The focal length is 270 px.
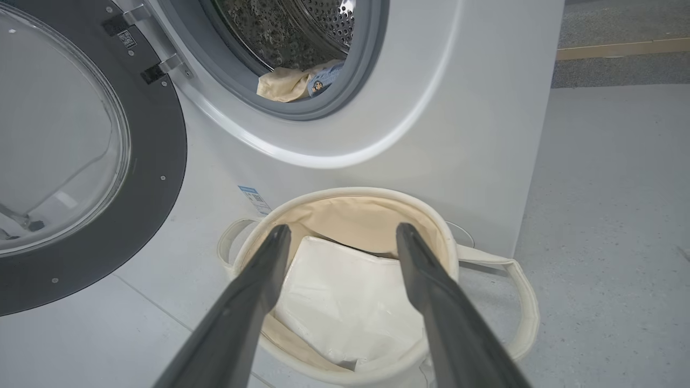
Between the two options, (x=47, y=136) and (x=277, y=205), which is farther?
(x=277, y=205)

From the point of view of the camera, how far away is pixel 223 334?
6.2cm

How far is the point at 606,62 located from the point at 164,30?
1.016 metres

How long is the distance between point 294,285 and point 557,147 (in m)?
0.668

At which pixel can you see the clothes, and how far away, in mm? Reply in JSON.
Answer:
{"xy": [294, 84], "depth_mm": 443}

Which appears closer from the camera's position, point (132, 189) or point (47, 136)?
point (47, 136)

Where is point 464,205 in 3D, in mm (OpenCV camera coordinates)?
(164, 16, 358)

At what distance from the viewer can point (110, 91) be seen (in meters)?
0.366

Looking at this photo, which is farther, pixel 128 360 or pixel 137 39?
pixel 128 360

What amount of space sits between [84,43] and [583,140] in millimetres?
950

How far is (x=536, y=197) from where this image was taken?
53.8cm

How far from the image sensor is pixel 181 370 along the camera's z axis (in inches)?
2.11

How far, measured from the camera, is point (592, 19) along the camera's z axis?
2.423 ft

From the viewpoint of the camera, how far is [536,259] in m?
0.457

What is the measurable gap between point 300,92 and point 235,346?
41.7 cm

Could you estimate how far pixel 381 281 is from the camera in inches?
17.15

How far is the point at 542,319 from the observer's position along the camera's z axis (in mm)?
391

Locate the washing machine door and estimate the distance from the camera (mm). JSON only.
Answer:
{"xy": [162, 162], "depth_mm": 446}

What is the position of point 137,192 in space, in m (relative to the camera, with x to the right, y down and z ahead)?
(-0.336, -0.002, 0.427)
